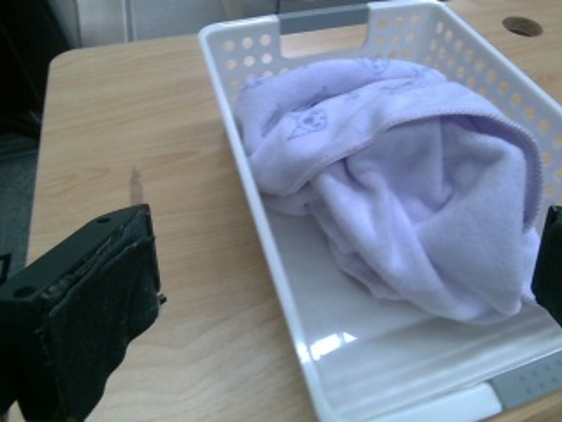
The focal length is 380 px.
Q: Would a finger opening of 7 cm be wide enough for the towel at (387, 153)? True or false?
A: False.
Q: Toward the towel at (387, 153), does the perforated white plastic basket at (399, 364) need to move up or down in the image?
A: up
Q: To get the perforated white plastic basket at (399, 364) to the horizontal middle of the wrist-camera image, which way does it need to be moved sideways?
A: left
